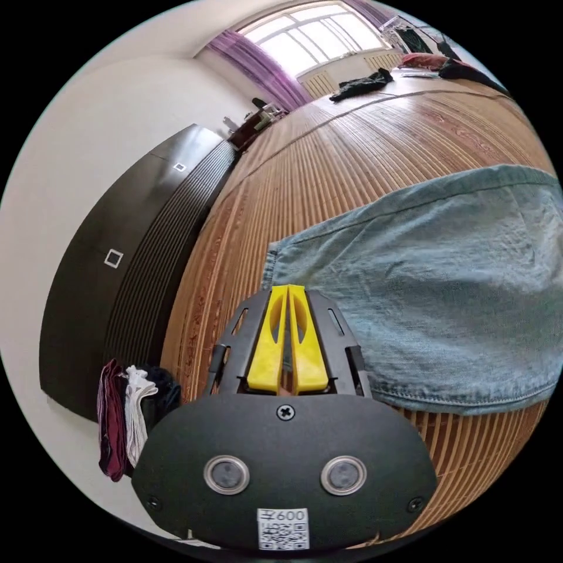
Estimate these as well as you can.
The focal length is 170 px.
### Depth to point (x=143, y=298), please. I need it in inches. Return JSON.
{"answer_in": 28.8}

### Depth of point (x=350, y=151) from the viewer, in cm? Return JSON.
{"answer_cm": 36.8}

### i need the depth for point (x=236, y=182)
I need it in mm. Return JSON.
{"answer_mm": 930}

